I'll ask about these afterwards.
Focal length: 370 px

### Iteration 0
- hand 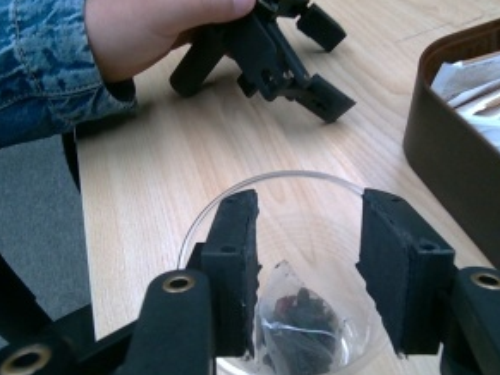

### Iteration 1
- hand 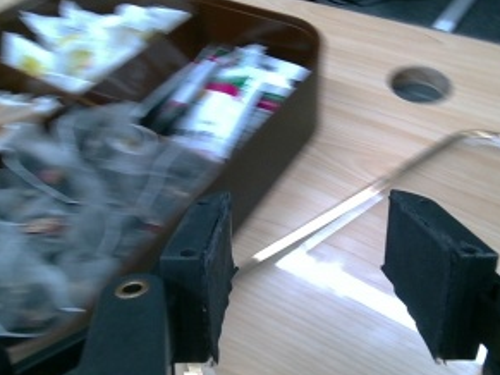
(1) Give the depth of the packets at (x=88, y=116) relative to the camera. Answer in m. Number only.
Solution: 0.222
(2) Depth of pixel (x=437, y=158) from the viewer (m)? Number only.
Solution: 0.246
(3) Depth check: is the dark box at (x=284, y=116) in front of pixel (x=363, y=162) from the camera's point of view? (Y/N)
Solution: Y
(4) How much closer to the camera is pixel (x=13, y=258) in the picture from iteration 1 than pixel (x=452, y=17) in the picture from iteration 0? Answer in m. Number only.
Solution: 0.166
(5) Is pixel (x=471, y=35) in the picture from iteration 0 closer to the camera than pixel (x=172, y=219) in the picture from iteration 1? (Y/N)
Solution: N
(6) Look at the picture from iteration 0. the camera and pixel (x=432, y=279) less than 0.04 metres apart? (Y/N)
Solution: N
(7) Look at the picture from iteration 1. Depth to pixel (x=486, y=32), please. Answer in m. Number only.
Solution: 1.424
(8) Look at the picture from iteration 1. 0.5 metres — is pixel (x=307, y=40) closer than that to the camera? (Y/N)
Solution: Y
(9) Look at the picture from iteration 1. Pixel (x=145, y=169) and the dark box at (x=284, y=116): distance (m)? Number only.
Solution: 0.081
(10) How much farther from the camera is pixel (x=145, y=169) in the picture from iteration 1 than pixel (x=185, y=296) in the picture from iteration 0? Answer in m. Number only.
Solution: 0.129
